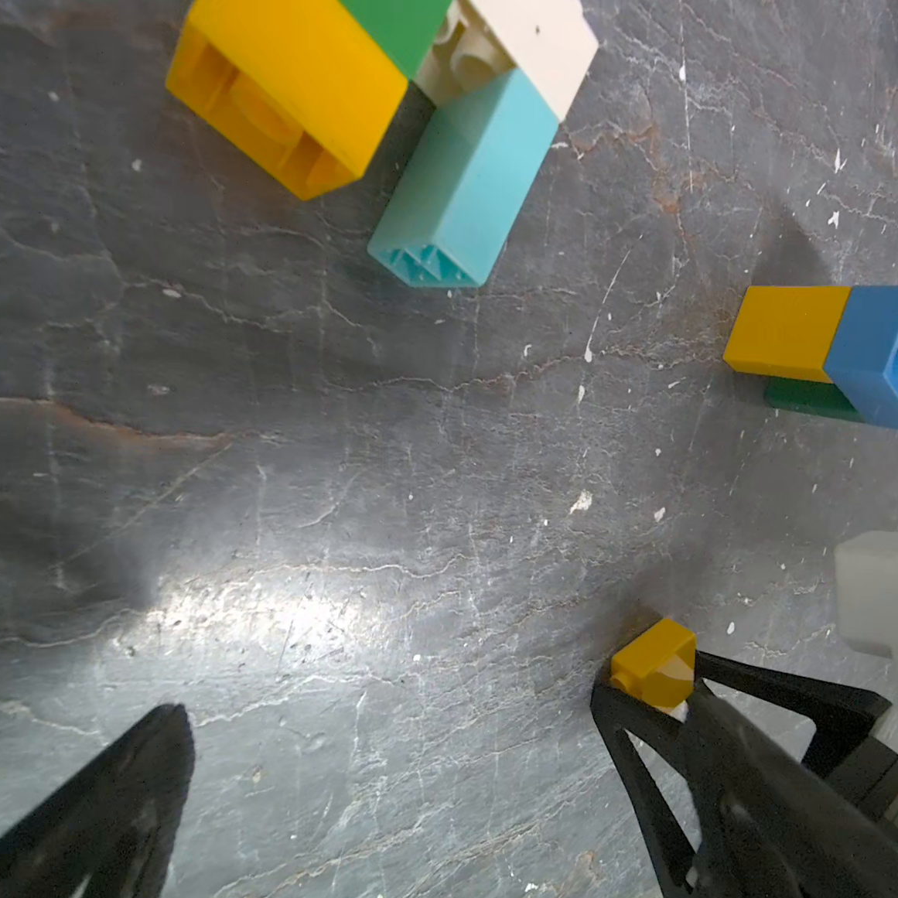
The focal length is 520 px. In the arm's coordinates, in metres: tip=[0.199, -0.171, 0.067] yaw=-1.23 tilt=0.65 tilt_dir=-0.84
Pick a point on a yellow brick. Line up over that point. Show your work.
Yellow brick: pixel (282, 72)
Where the gripper would land: (319, 602)
Gap right in the picture: about -0.013 m
Gap up in the picture: about 0.106 m
Picture right, in the arm's axes = (cos(yaw), sin(yaw)) = (cos(-1.23), sin(-1.23)) = (0.334, -0.942)
Picture up, in the arm's axes = (-sin(yaw), cos(yaw)) = (0.942, 0.334)
Move = gap right * picture right + gap up * picture up = -0.013 * (0.334, -0.942) + 0.106 * (0.942, 0.334) = (0.096, 0.048) m
Target = tip + move = (0.199, -0.171) + (0.096, 0.048) = (0.295, -0.123) m
Distance to move = sqrt(0.096^2 + 0.048^2) = 0.107 m
Lined up to begin with (within 0.02 m)? 0.107 >= 0.02, so no
